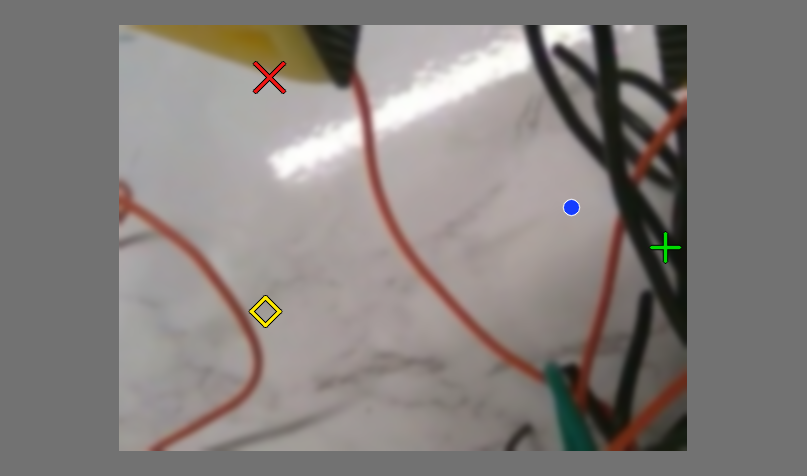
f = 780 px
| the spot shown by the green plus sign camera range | 14.9 cm |
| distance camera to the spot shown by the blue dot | 16.4 cm |
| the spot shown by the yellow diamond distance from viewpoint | 18.3 cm |
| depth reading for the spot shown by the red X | 19.4 cm |
